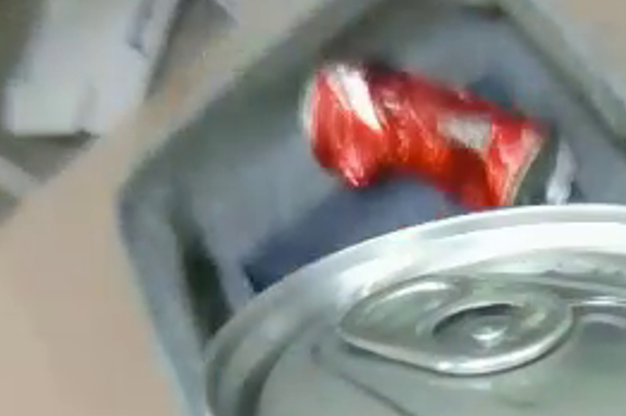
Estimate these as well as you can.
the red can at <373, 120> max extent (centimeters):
13
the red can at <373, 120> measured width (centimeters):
5
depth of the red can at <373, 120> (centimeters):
40
